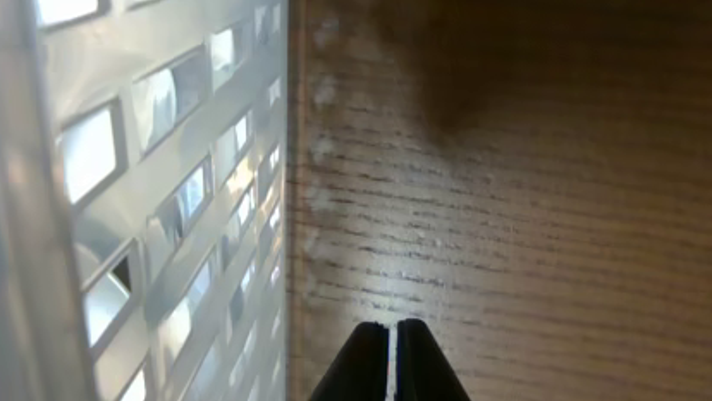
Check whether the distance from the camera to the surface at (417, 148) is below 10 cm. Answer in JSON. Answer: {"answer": false}
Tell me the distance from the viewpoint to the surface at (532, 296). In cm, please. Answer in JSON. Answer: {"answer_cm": 13.4}
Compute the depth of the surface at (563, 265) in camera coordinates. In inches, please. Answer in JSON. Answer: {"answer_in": 5.1}
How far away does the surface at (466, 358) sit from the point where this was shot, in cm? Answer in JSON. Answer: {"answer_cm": 14.6}
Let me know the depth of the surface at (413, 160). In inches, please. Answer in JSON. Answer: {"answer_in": 4.8}
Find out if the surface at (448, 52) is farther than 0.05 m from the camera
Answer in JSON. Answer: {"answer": true}
